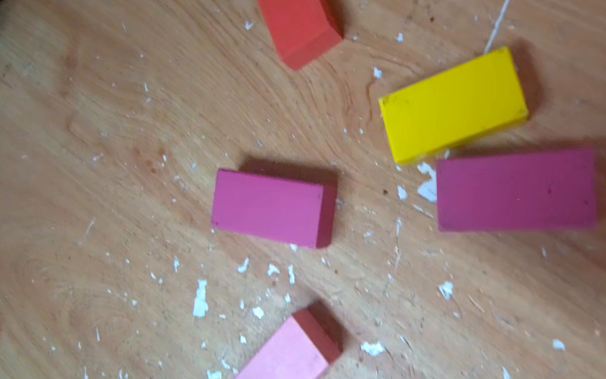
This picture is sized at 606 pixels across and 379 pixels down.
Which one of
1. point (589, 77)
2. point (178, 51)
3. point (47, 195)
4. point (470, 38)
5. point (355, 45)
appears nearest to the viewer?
point (589, 77)

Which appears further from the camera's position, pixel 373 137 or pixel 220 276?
pixel 220 276

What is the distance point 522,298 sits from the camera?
0.490 ft

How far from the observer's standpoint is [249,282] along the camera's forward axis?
22.1cm

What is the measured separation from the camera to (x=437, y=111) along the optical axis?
16.0 cm

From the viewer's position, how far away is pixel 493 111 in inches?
5.85

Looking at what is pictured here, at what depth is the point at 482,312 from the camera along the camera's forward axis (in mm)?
157

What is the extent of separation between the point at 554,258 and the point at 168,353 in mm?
218

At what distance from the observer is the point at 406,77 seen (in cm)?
18.3

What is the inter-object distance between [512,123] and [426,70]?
0.159 feet

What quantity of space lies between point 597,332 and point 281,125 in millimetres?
176

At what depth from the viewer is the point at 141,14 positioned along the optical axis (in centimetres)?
27.4

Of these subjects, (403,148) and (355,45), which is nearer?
(403,148)

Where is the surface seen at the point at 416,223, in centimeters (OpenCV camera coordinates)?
(5.4, 1.5, 17.6)

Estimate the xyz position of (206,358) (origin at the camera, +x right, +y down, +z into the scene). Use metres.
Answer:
(-0.052, 0.089, 0.232)

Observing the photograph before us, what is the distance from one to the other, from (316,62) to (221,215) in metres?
0.088

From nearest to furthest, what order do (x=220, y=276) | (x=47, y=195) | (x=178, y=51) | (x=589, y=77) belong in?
(x=589, y=77) < (x=220, y=276) < (x=178, y=51) < (x=47, y=195)

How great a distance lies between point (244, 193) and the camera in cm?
20.4

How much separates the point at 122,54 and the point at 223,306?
16.3 cm

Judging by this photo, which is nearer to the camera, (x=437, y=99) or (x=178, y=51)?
(x=437, y=99)

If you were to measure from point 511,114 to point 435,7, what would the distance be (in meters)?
0.065

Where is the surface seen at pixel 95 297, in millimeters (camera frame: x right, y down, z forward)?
(-127, 65, 279)

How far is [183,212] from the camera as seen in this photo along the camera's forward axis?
0.247 meters
